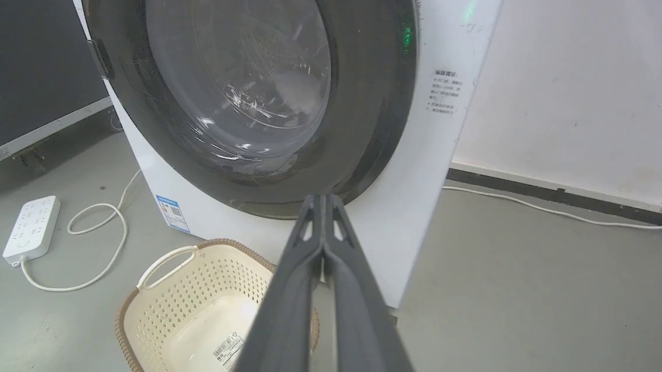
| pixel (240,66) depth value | 0.436 metres. |
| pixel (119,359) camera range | 0.508 metres. |
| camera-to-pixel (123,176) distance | 0.963 metres. |
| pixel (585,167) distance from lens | 0.809 metres. |
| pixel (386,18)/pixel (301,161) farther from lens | Pixel (301,161). |
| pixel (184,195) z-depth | 0.620 metres. |
